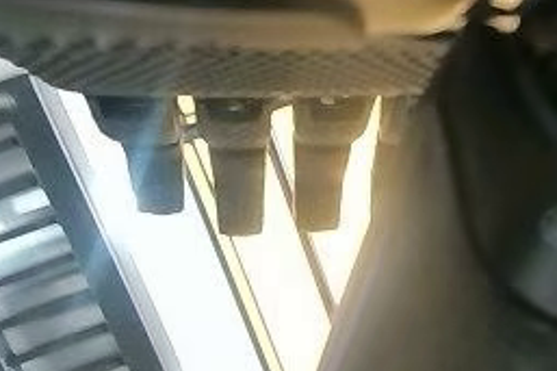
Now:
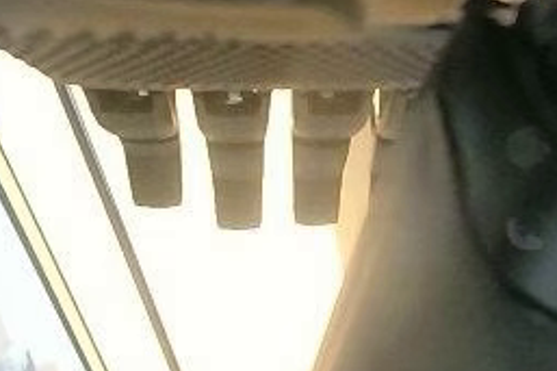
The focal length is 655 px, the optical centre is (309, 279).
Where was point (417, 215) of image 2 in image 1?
on the gripper
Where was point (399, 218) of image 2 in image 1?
on the gripper
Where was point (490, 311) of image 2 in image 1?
on the gripper
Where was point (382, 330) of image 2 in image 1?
on the gripper
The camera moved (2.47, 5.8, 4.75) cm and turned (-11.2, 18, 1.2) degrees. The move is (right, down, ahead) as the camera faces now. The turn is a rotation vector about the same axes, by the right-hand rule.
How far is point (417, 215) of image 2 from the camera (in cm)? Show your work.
Same point in image 1: it moves with the camera, so can't triangulate
Estimated depth ≈ 6.2 cm
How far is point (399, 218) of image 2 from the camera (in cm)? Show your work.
Same point in image 1: it moves with the camera, so can't triangulate
Estimated depth ≈ 6.4 cm
